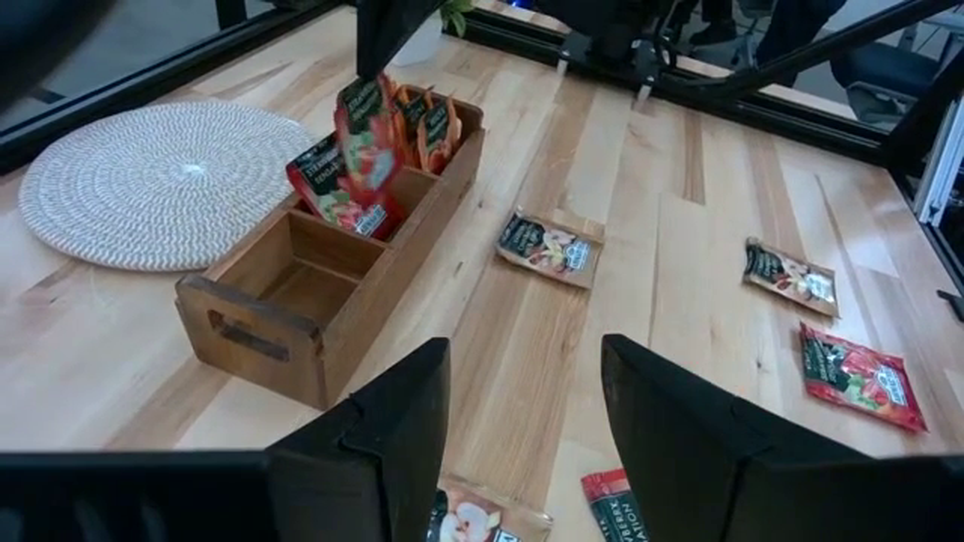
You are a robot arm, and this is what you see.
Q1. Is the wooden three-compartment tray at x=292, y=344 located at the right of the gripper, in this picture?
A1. No.

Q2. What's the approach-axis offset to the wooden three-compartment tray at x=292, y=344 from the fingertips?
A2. About 10.3 centimeters.

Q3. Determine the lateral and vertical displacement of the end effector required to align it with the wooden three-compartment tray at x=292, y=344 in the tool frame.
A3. 9.9 centimeters left, 5.0 centimeters down.

